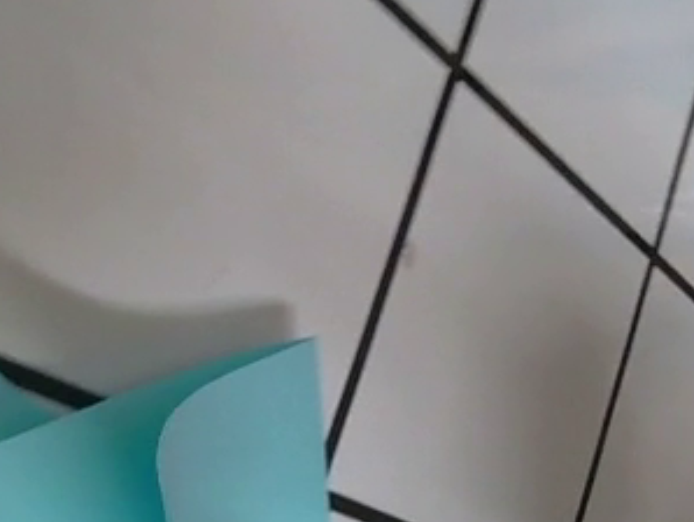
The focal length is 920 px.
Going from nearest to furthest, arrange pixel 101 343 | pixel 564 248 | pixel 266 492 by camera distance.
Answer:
1. pixel 101 343
2. pixel 266 492
3. pixel 564 248

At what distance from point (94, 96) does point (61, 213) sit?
2.0cm

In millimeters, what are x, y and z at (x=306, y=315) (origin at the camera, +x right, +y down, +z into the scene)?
(-8, 11, 184)

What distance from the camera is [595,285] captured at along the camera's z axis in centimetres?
25.8

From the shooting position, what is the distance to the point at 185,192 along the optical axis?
0.539ft

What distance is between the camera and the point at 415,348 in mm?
208

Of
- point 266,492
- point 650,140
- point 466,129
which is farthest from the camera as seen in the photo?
point 650,140

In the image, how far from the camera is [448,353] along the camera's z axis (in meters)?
0.215

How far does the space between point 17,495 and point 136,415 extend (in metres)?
0.025

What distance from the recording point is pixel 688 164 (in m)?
0.292

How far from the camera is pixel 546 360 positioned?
9.55 inches

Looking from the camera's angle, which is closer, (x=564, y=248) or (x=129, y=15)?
(x=129, y=15)

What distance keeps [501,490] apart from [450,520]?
0.020 metres

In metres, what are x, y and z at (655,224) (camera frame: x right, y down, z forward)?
(0.088, -0.009, 0.279)

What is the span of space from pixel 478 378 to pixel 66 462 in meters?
0.109

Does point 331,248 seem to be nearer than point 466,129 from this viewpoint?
Yes

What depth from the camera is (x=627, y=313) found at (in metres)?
0.270

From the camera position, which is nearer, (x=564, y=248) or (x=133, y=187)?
(x=133, y=187)

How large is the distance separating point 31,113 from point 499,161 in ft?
0.391

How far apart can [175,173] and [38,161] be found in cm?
2.6

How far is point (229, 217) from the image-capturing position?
171mm

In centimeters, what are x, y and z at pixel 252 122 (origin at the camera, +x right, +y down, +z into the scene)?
(-1.8, -2.5, 17.5)

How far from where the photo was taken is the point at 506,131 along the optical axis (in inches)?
9.03
